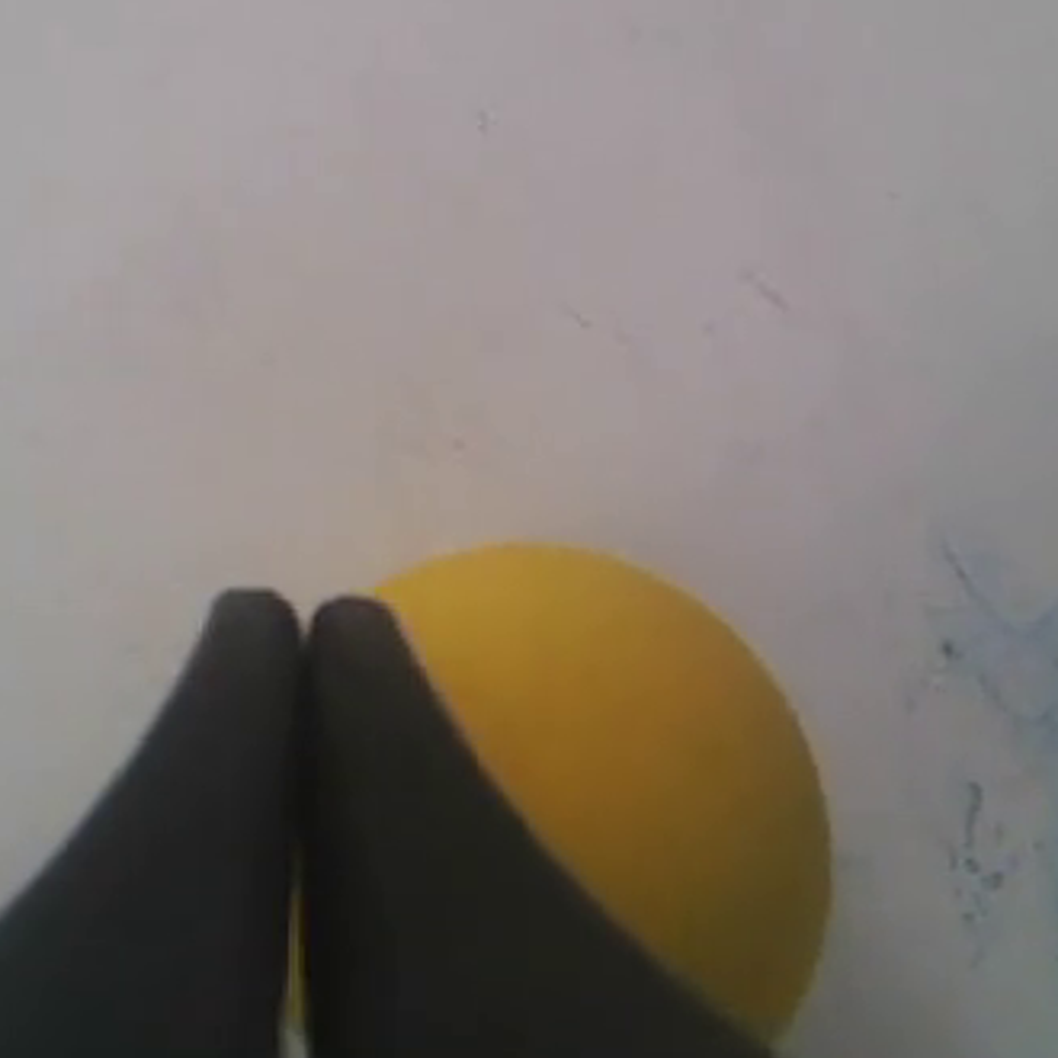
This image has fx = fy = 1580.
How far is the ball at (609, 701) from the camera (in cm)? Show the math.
Real size ≈ 5.0 cm
Edges: (482, 549), (819, 953)
Size in pixels = √((819 − 482)² + (953 − 549)²) = 526 px
Depth = focal length × real size / size in pixels = 1580 × 5.0 / 526 = 15.0 cm
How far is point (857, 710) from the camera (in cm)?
20.7
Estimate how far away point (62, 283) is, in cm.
20.0
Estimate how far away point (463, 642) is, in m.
0.151
